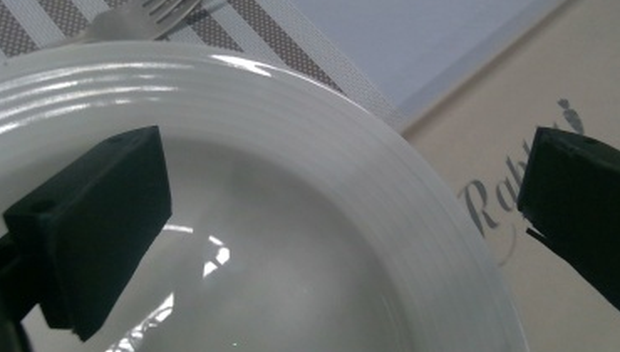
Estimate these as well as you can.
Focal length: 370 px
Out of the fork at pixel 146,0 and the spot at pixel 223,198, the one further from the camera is the fork at pixel 146,0.
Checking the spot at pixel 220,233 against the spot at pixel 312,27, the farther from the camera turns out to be the spot at pixel 312,27.
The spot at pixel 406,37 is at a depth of 0.181 m.
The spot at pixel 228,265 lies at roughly 0.127 m from the camera.
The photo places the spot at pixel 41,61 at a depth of 0.111 m.
